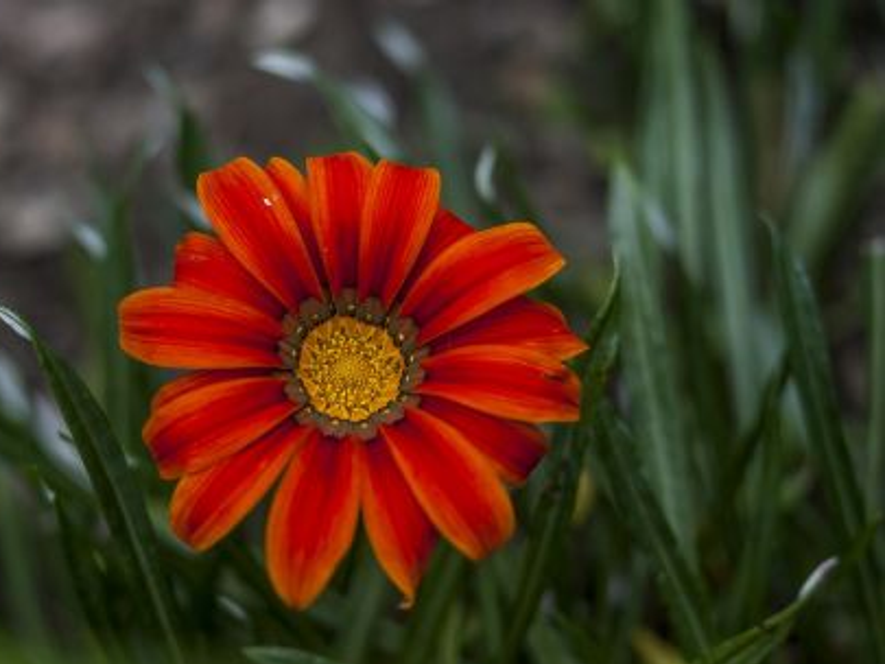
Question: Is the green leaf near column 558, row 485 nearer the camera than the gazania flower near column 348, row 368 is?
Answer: No.

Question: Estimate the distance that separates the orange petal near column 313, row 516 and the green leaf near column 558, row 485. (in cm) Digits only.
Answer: 9.7

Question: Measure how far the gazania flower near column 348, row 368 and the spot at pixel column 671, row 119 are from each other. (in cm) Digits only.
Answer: 29.4

